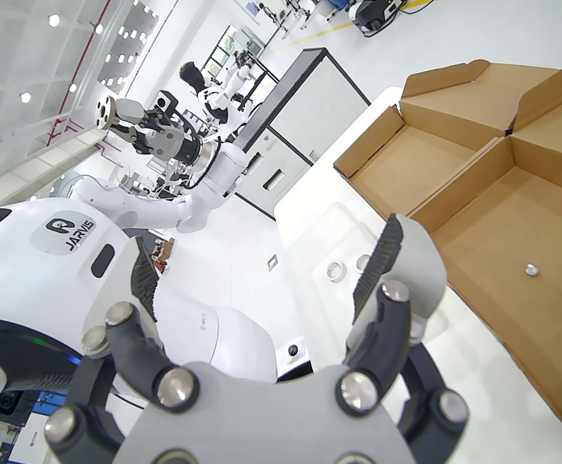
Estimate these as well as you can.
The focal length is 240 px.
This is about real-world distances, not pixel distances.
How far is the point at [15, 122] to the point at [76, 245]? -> 583.1 centimetres.
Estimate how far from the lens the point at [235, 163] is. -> 52.6 centimetres.
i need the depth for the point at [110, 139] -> 517.2 centimetres.
